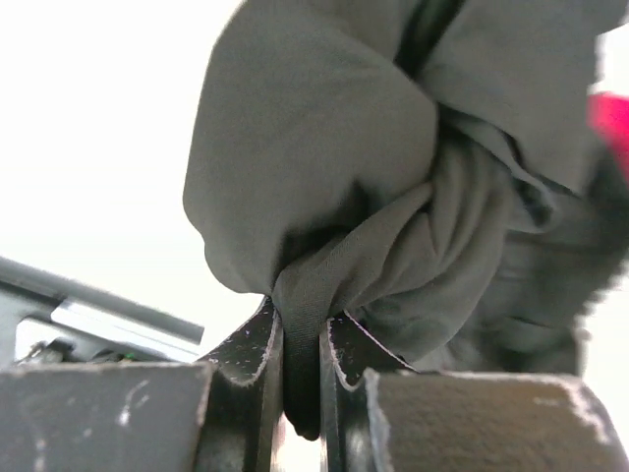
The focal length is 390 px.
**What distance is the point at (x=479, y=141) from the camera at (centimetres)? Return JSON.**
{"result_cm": 17.1}

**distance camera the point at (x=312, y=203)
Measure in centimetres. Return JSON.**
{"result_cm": 12.9}

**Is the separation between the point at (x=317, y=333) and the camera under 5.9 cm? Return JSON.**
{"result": false}

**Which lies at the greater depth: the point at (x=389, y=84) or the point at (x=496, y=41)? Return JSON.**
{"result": "point at (x=496, y=41)"}

